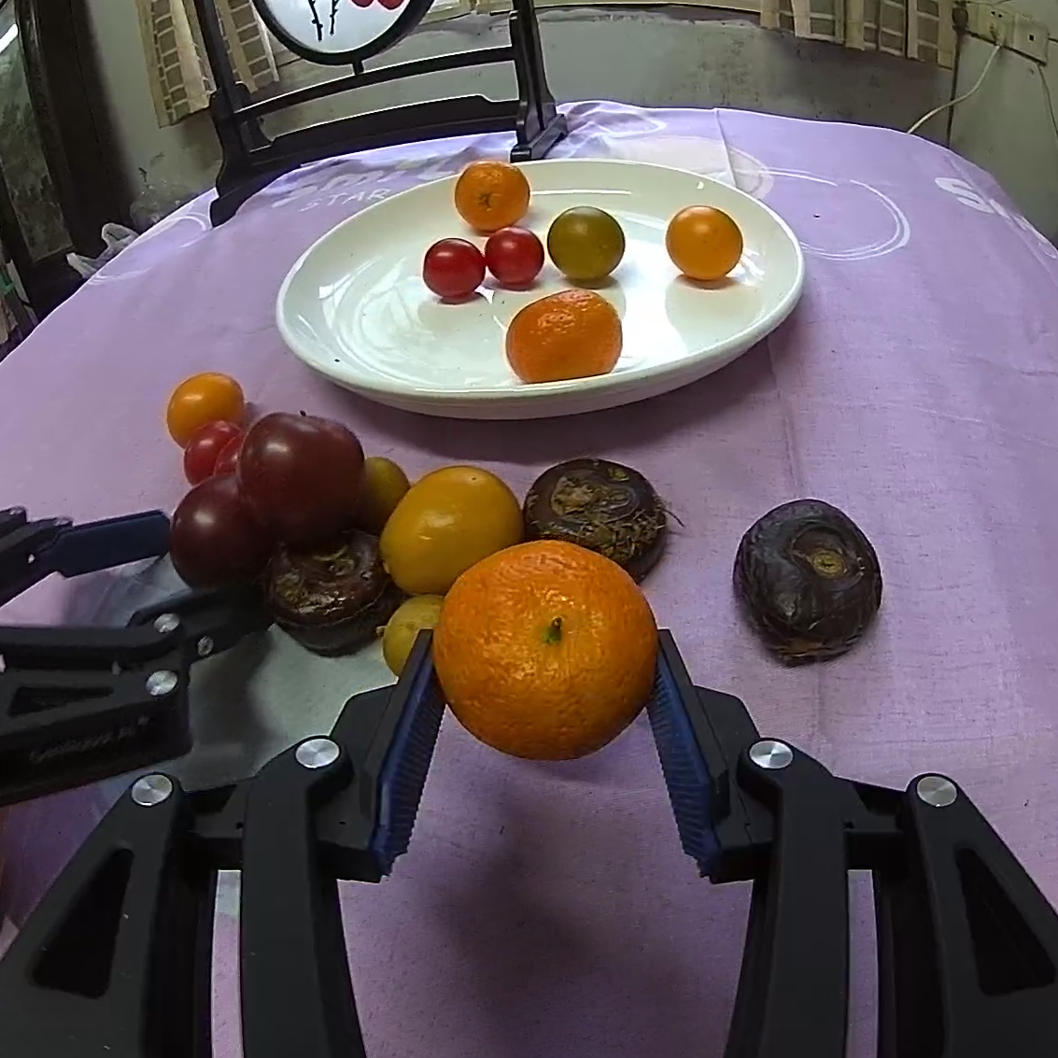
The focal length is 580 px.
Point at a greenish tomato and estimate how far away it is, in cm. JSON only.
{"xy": [586, 241], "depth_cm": 25.2}
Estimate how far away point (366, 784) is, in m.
0.071
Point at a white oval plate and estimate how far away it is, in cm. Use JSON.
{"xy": [356, 330], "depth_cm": 26.4}
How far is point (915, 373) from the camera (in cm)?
20.7
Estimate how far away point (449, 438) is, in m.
0.216
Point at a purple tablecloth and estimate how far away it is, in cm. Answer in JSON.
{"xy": [963, 472], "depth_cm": 17.1}
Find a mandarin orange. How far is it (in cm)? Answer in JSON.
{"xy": [545, 648], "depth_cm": 9.7}
